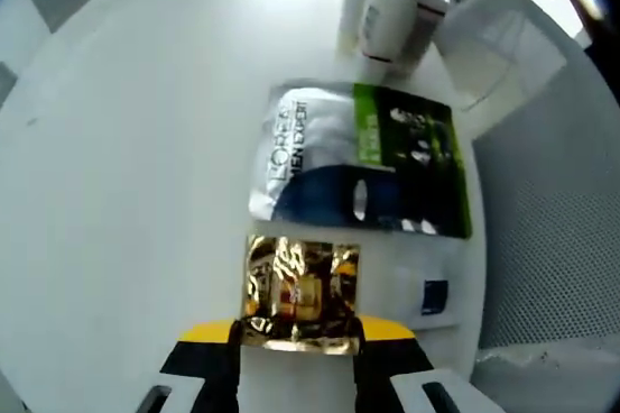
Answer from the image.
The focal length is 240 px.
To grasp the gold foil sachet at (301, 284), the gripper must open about 6.3 cm.
